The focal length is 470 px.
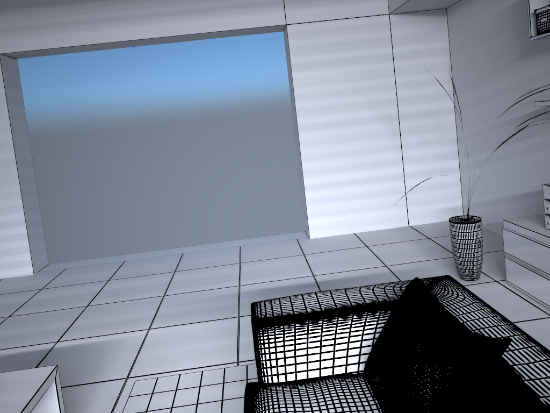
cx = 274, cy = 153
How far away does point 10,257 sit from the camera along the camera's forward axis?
4.78 meters

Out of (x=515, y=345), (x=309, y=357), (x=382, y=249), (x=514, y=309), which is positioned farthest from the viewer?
(x=382, y=249)

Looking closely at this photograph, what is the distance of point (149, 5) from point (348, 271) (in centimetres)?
317

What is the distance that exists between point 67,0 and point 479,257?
432cm

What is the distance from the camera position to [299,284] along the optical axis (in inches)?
145

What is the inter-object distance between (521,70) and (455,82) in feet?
3.85

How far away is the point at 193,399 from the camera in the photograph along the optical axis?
2292 millimetres

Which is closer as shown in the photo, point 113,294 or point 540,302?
point 540,302

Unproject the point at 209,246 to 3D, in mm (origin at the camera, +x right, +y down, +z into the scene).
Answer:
(-711, 1004, 5160)

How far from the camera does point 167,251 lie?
16.8 feet

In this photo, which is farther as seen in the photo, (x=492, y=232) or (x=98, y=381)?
(x=492, y=232)

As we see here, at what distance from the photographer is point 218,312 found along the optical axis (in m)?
3.31

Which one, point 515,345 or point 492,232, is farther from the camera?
point 492,232

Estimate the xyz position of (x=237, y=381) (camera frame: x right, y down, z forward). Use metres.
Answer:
(-0.19, 1.16, 2.41)

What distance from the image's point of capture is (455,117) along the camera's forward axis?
498 cm

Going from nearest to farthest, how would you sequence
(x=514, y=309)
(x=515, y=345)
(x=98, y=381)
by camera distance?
(x=515, y=345), (x=98, y=381), (x=514, y=309)

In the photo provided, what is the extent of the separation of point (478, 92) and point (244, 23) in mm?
2358

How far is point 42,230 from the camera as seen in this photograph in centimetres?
511

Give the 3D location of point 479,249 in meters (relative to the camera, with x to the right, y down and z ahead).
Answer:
(1.42, 0.66, 3.29)

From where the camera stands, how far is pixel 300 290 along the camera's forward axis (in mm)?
3553

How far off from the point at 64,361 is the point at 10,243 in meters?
2.40

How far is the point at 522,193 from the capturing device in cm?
392

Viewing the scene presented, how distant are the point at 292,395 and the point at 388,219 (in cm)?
348
